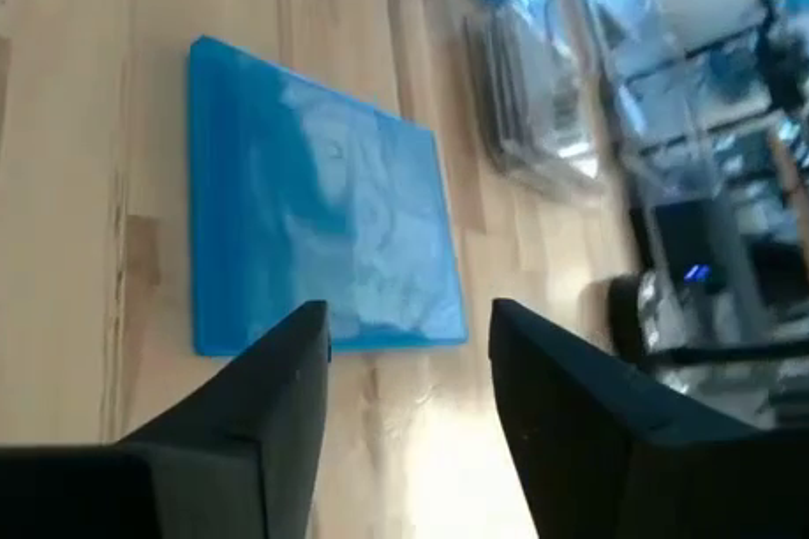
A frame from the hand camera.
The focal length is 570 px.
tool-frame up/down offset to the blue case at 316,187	Down 26 millimeters.
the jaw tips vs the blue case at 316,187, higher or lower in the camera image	Lower.
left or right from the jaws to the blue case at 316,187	Left.
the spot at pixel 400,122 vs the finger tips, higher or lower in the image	Higher.
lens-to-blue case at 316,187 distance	281 millimeters.
